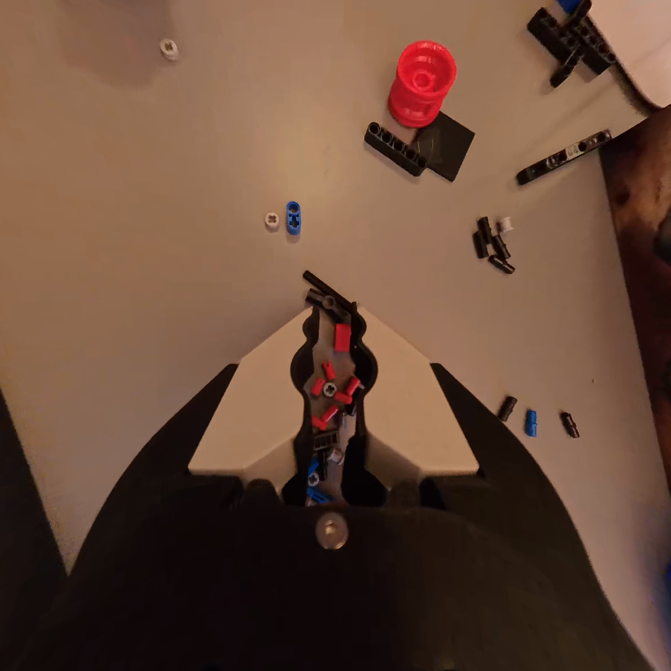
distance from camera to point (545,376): 18.1 centimetres
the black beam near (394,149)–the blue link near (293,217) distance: 6.9 centimetres
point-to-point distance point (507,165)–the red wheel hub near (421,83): 7.2 centimetres
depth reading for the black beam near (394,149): 15.7 centimetres
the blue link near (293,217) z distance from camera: 15.0 centimetres
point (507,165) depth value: 17.7 centimetres
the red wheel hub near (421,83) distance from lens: 15.5 centimetres
